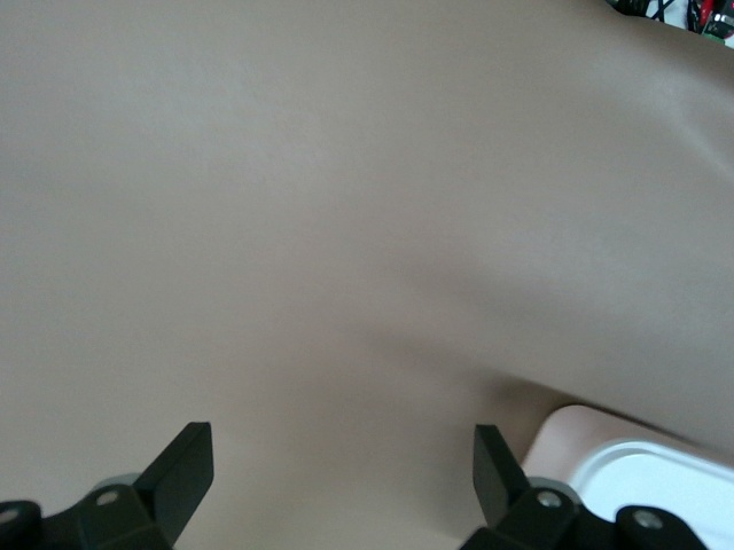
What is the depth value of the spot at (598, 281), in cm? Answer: about 57.2 cm
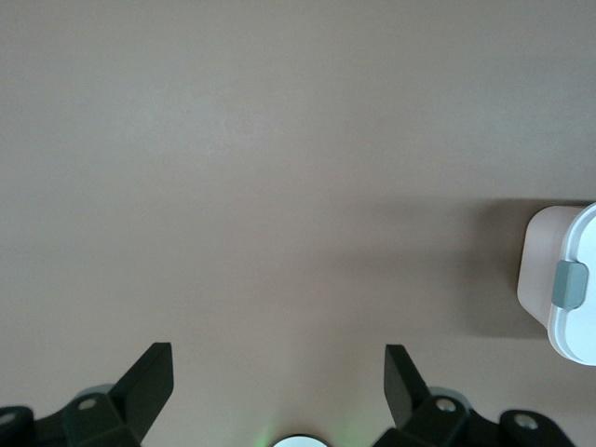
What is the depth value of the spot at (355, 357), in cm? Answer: about 68.3 cm
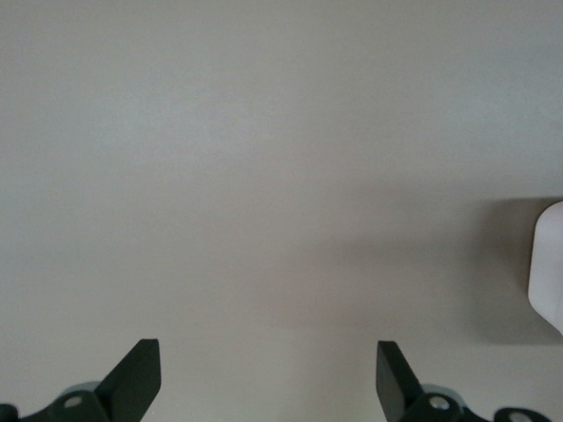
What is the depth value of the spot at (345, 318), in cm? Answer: about 63.2 cm
